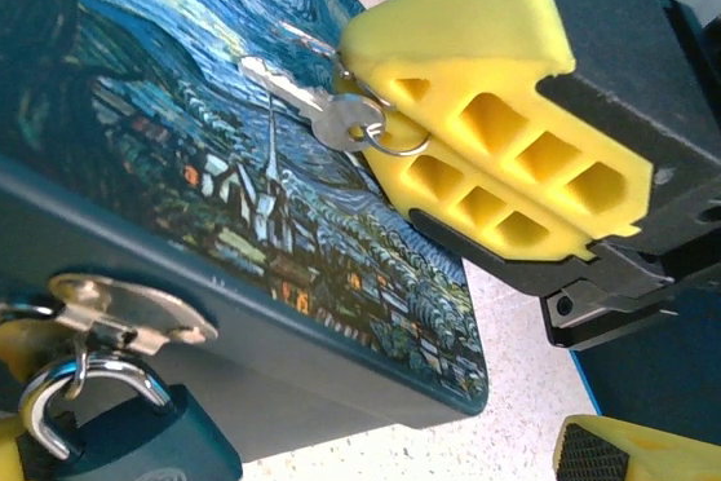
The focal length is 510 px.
1. Which would survive longer if the image were gradually cropped from the right: the key at pixel (x=296, y=93) or the silvery hasp at pixel (x=120, y=314)?
(A) the silvery hasp (B) the key
A
2. Panning a tight window horizontally from the key at pixel (x=296, y=93) toward the silvery hasp at pixel (x=120, y=314): is that a pan to the right or left?
(A) right (B) left
B
